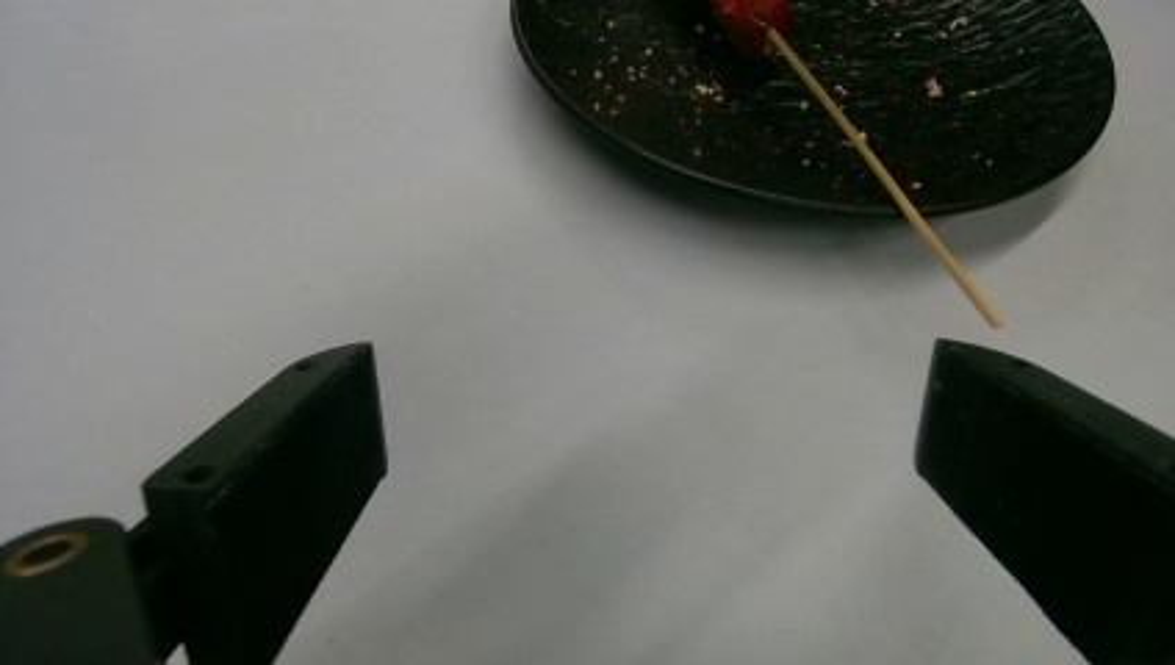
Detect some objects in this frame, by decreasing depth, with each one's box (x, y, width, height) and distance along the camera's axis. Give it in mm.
- black plate: [513, 0, 601, 216], 205 mm
- wooden skewer: [768, 28, 235, 302], 157 mm

